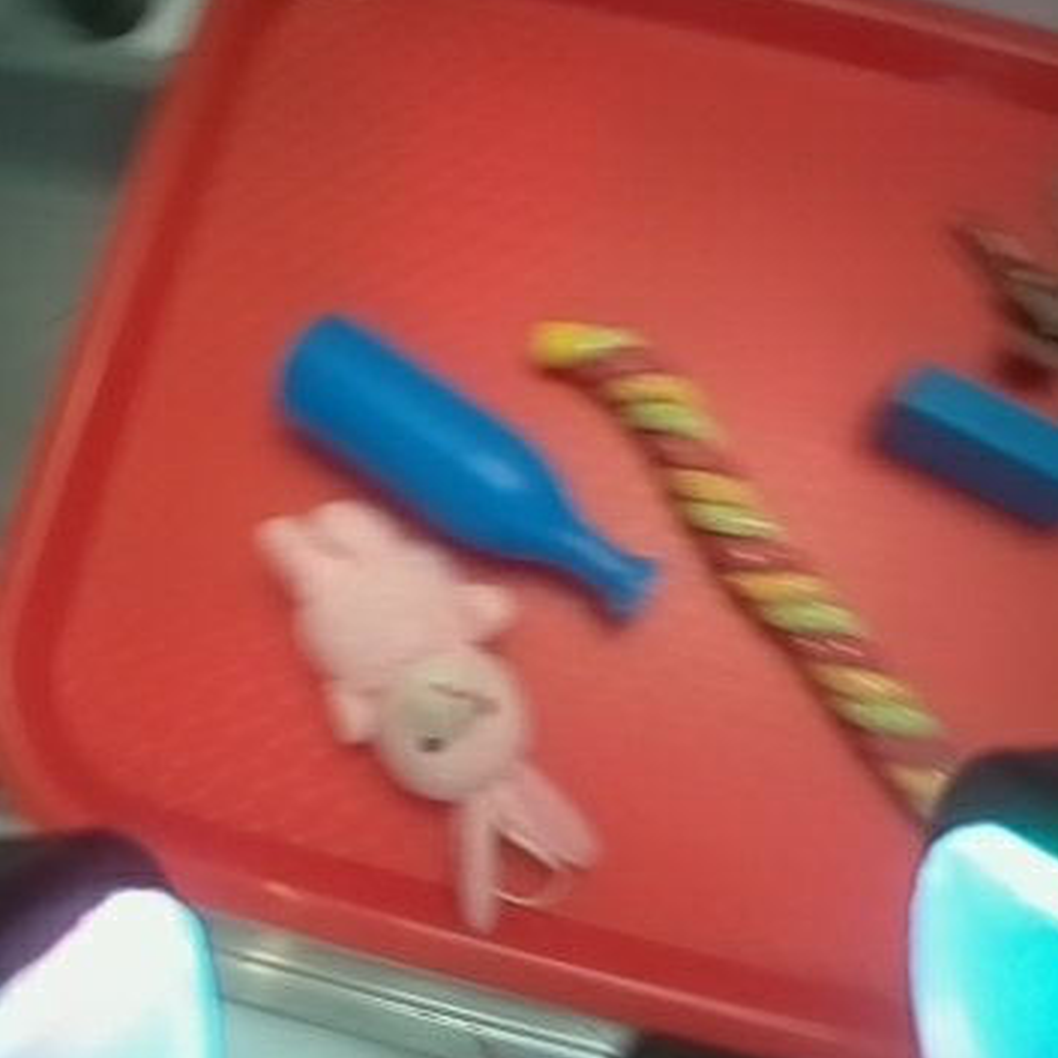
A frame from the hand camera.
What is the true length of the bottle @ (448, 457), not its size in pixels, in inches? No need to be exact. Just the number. 4
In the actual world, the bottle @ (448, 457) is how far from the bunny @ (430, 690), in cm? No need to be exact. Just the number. 6
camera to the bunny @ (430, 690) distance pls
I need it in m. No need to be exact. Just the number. 0.23
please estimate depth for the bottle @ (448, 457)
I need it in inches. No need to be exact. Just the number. 9
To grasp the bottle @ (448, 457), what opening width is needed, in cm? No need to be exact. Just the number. 3
